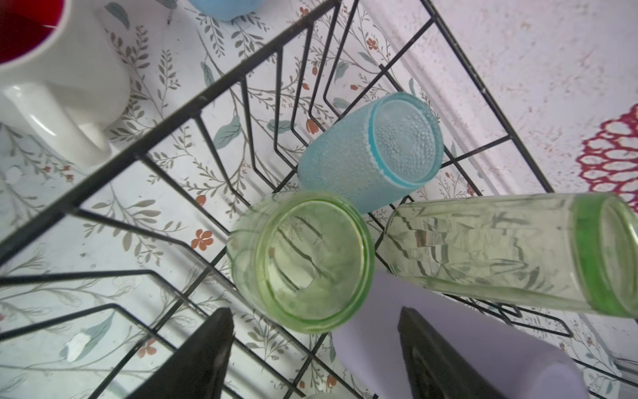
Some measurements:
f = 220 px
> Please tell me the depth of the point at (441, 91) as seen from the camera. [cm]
34.0 cm
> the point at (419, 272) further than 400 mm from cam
No
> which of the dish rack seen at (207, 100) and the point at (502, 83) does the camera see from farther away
The point at (502, 83)
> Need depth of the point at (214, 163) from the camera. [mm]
201 mm
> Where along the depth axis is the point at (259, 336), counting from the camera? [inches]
7.7 in
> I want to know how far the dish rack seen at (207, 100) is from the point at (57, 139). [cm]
9.3 cm
